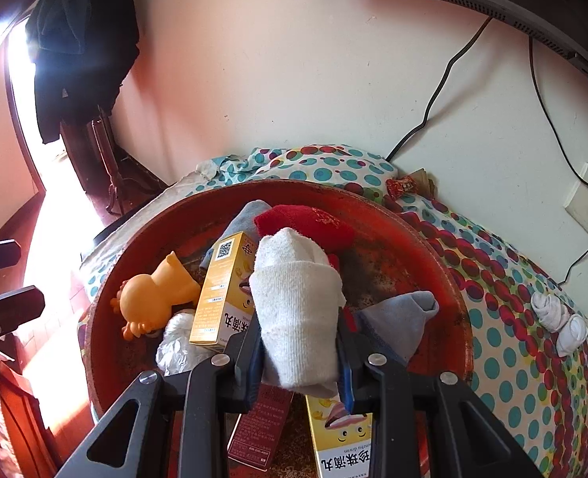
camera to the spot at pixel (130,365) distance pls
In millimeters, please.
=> The camera is 154 millimeters from the spot at pixel (130,365).
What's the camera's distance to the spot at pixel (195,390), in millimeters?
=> Looks like 57 millimeters.
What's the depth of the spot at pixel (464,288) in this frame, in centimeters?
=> The spot at pixel (464,288) sits about 22.6 centimeters away.
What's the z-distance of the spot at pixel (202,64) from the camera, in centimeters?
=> Around 51.6 centimeters.
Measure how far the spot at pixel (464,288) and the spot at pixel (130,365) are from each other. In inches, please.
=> Around 13.8 inches.
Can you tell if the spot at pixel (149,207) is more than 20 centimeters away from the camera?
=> Yes.
